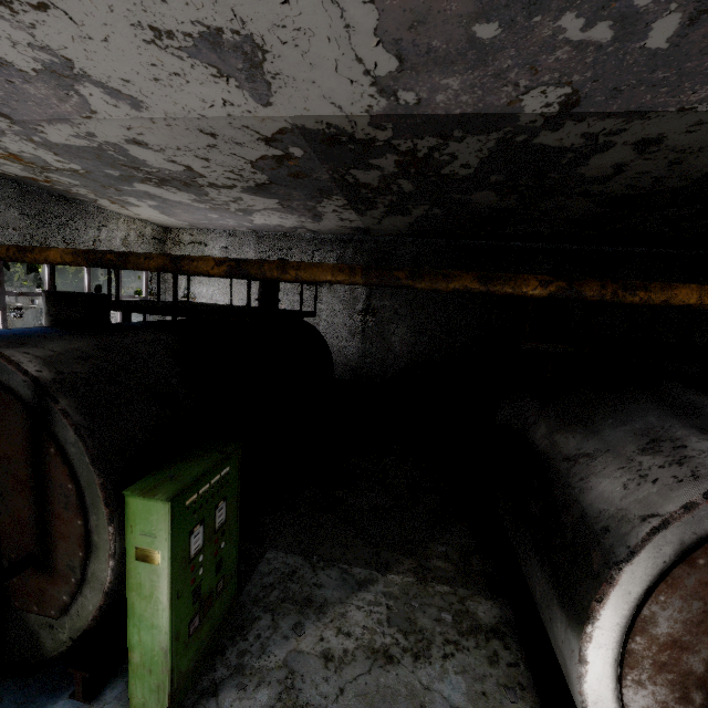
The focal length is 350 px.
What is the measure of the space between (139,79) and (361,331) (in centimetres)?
1071

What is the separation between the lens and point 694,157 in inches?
214

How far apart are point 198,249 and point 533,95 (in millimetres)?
14190

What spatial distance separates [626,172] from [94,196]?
13566 millimetres

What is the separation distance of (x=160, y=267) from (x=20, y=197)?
1148 cm

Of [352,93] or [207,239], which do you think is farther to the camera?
[207,239]

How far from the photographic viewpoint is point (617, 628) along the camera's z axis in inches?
103

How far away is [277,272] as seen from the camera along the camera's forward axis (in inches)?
89.4

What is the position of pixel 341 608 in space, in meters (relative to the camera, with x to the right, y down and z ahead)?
(-0.18, 3.64, 5.05)

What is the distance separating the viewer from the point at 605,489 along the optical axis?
10.0 ft

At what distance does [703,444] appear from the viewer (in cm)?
276

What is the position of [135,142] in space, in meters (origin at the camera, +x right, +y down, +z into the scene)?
(-3.99, -3.86, 6.46)

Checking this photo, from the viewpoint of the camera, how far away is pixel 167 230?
50.4 feet

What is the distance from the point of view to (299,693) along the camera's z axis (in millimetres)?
3936

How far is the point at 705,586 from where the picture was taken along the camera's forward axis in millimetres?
2422

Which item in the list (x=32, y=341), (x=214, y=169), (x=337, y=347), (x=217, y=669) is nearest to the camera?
(x=32, y=341)

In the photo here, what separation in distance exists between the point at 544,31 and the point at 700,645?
5.10 metres

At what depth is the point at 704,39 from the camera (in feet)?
10.5

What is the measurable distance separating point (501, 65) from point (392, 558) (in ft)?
23.2

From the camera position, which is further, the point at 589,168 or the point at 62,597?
the point at 589,168

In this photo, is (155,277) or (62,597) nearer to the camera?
(62,597)

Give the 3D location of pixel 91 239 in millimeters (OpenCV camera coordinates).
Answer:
(-8924, -3889, 12023)

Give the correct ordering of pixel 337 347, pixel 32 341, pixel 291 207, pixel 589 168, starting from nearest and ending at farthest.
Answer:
pixel 32 341 → pixel 589 168 → pixel 291 207 → pixel 337 347
